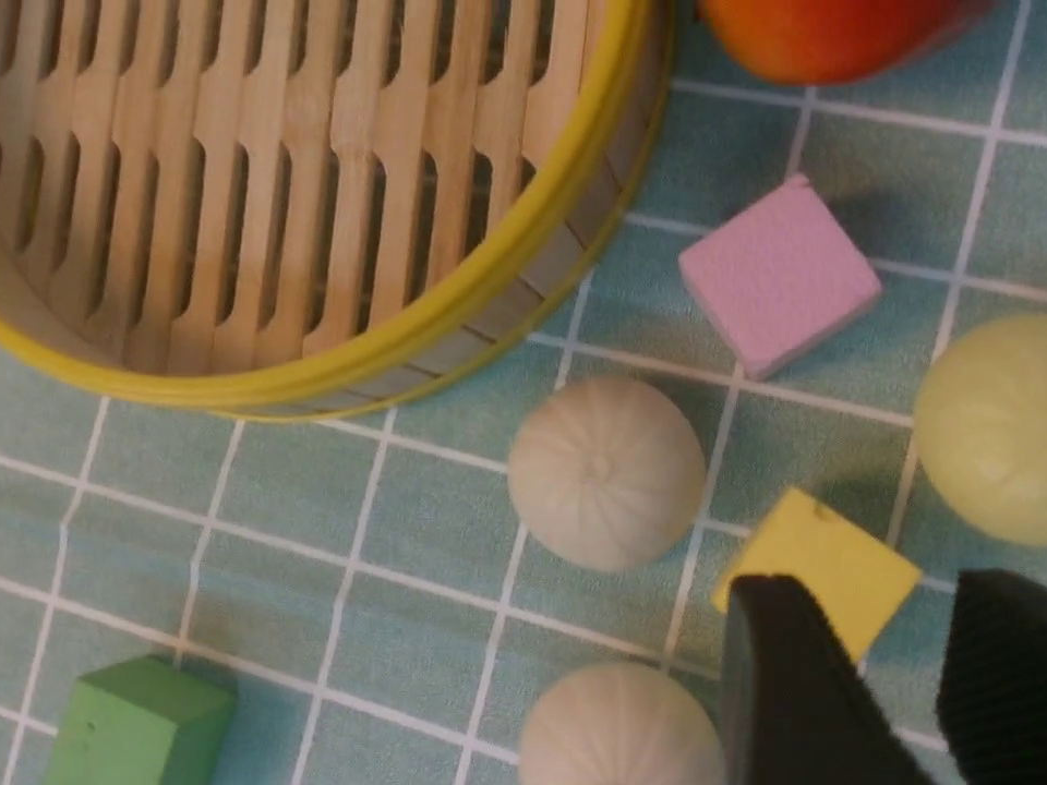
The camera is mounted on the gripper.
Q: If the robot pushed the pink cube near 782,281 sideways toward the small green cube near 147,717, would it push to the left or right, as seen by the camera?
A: Left.
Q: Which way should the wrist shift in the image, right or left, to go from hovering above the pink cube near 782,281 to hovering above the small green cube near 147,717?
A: Left.
